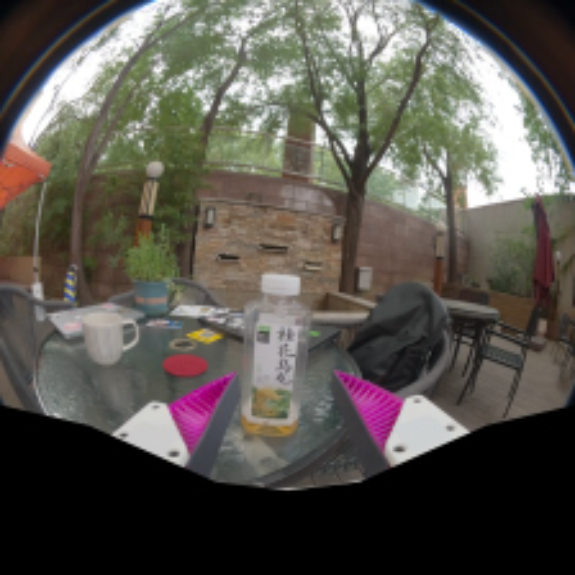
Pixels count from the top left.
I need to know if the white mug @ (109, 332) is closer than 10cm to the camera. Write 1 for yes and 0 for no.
0
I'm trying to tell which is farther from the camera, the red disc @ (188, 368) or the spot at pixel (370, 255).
The spot at pixel (370, 255) is more distant.
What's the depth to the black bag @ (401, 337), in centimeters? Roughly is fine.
Looks like 57cm.
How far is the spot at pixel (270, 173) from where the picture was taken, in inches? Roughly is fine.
Estimated at 138in.
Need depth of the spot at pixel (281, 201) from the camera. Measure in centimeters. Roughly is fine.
Depth: 362cm.
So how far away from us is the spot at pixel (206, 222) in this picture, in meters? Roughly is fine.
It's roughly 3.18m from the lens.
